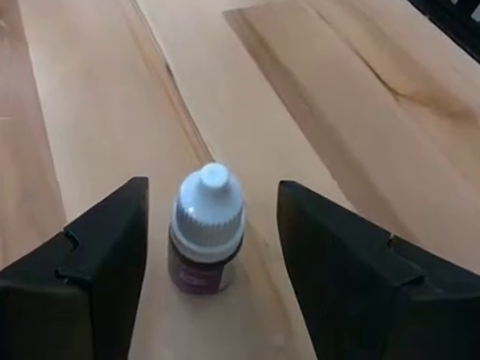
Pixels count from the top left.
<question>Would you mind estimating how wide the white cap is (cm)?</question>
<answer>About 1.7 cm</answer>
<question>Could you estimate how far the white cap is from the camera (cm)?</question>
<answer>About 9.4 cm</answer>
